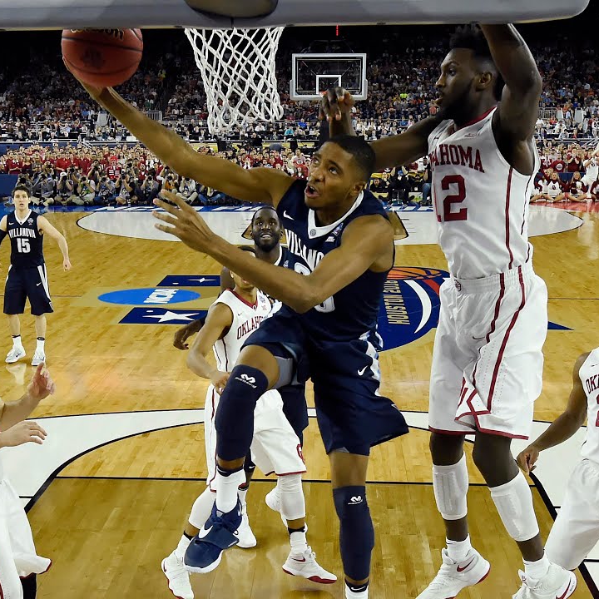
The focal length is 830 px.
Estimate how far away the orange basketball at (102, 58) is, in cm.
319.5
